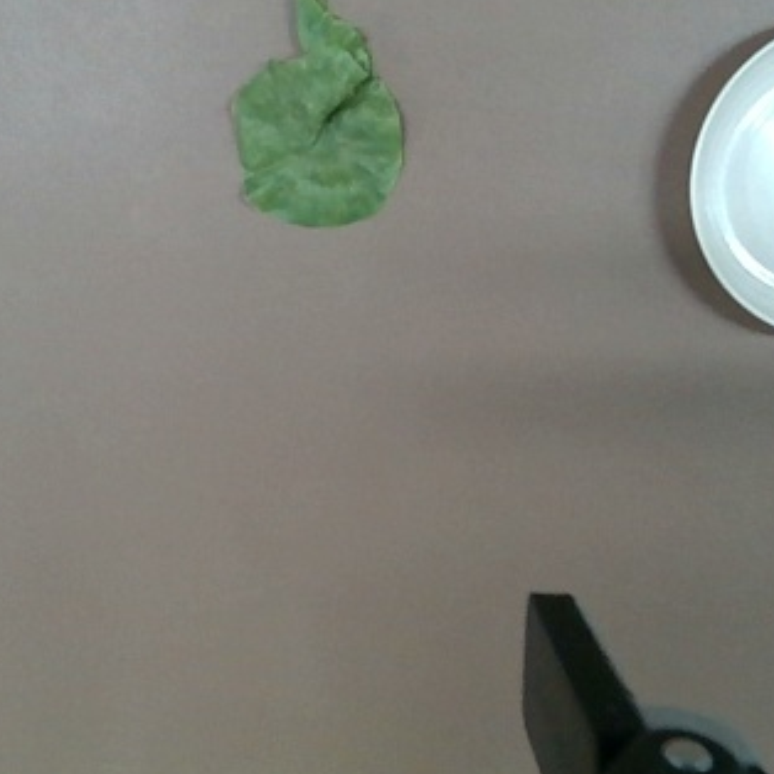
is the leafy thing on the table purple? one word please green
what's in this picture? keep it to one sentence a leafy item lies near the top of a plain brownish-grey surface, with part of a round dish at the right edge and a dark gripper finger at the bottom right.
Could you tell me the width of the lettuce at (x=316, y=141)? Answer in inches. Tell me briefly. roughly 4.2 inches
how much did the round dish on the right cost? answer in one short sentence i can't tell its price from a photo.
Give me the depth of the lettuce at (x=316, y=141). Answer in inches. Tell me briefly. Roughly 23.2 inches.
